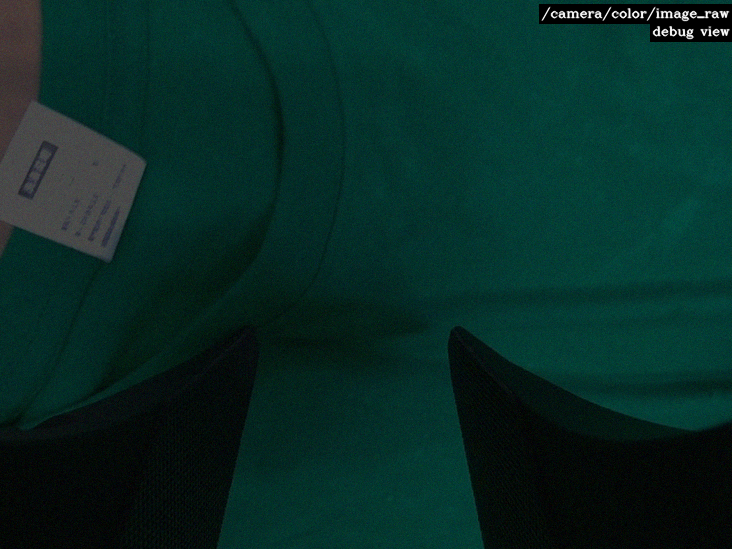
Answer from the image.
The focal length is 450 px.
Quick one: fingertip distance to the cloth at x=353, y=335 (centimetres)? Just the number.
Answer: 1.2
